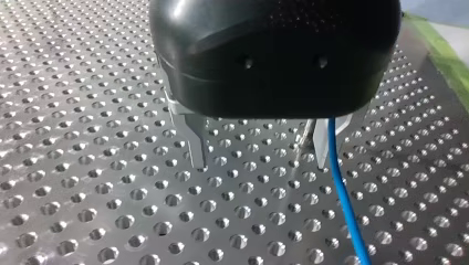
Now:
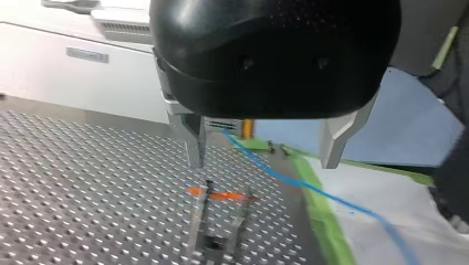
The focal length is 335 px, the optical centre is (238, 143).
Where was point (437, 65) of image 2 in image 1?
out of view
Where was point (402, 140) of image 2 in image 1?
out of view
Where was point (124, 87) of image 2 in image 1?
out of view
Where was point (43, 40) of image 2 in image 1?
out of view
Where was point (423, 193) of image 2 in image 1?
out of view
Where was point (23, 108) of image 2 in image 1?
out of view
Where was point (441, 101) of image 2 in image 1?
out of view
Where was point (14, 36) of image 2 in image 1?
out of view
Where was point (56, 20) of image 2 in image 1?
out of view
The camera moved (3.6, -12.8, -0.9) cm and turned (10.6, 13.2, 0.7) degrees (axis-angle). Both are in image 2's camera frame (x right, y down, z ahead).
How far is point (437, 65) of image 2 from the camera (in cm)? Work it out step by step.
Same point in image 1: out of view, so can't triangulate
Estimated depth ≈ 103.6 cm
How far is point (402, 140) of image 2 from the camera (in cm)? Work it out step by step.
Same point in image 1: out of view, so can't triangulate
Estimated depth ≈ 81.8 cm
